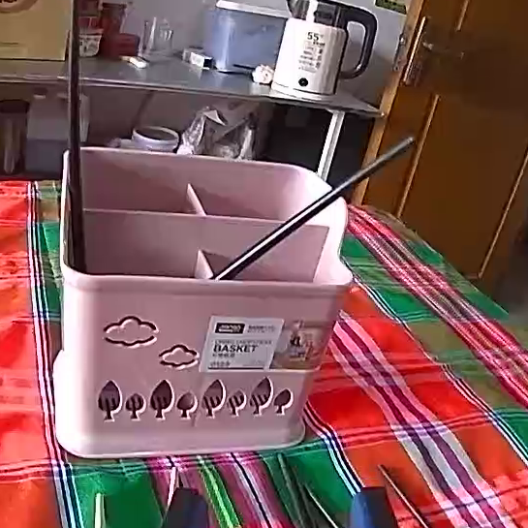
Input: To put the pink divided chopstick basket near (170, 357) at the image centre by sliding the object itself, should it move left or right?
Output: Right.
Input: To centre the pink divided chopstick basket near (170, 357) in the next shot, should the wrist yaw left or right?
Output: Left.
